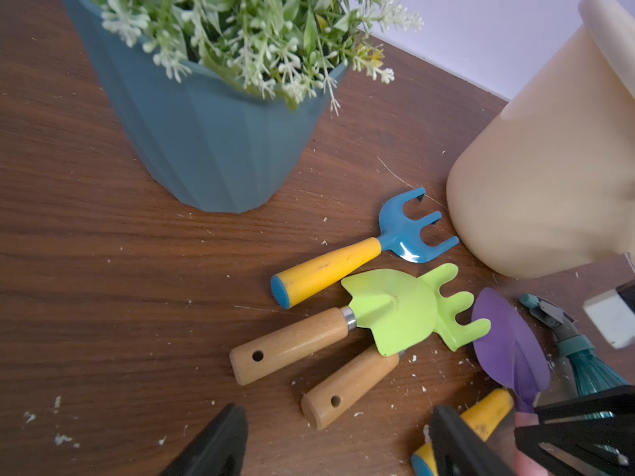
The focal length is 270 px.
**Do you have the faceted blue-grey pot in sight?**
yes

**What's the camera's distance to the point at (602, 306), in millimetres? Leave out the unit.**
172

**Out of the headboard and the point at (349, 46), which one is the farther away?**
can't see any headboard

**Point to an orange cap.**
no orange cap in view

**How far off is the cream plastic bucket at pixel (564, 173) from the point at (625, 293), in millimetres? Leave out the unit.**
95

